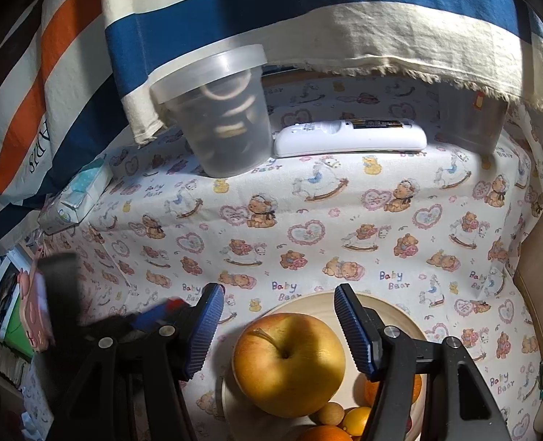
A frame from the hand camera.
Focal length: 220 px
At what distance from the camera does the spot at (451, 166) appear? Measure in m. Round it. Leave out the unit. 0.15
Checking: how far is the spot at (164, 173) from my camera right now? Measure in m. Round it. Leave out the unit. 0.26
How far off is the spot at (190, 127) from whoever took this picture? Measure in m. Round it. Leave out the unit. 0.17
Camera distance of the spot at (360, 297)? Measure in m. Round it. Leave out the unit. 0.20
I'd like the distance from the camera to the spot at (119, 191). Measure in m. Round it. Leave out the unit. 0.27
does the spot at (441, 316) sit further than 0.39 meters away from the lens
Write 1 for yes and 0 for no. 0
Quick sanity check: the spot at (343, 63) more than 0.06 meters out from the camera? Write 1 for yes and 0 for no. 1
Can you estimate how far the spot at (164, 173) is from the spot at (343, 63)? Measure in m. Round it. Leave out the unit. 0.24
